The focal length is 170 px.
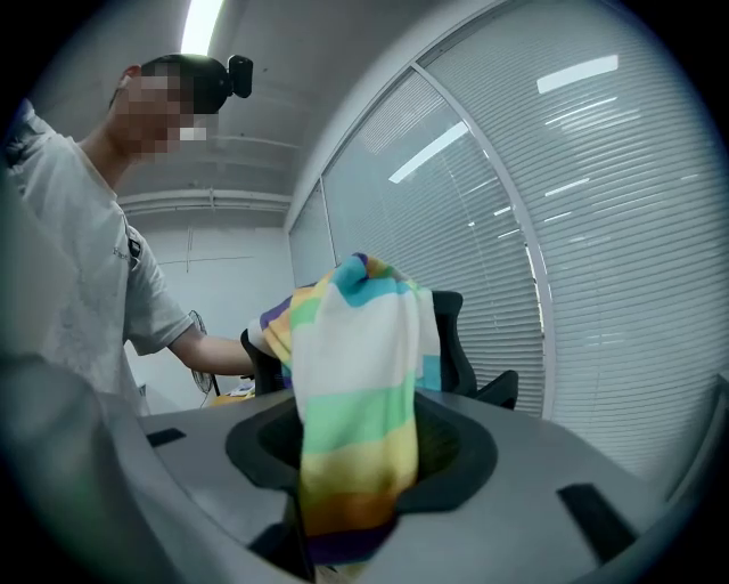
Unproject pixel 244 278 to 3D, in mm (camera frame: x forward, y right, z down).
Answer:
(1855, -1484, -201)

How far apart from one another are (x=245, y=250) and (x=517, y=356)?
262.8cm

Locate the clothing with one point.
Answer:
(358, 375)

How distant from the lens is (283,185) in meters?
2.175

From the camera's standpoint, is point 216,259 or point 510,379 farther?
point 216,259

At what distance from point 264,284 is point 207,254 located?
0.840m

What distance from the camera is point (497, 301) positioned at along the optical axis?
484 millimetres

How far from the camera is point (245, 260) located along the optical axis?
1893 millimetres

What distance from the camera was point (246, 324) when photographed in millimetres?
1792

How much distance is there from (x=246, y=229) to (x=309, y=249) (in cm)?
116.6

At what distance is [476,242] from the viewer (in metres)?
0.517

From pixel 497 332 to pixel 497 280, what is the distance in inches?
6.91

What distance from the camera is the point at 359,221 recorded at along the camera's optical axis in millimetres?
987

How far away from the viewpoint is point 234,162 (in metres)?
1.608

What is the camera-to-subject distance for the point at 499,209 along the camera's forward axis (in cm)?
43.7

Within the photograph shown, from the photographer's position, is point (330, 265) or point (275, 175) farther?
point (275, 175)

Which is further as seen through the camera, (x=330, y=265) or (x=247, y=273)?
(x=247, y=273)

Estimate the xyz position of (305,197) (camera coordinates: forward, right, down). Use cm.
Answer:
(153.7, -59.4, -97.3)
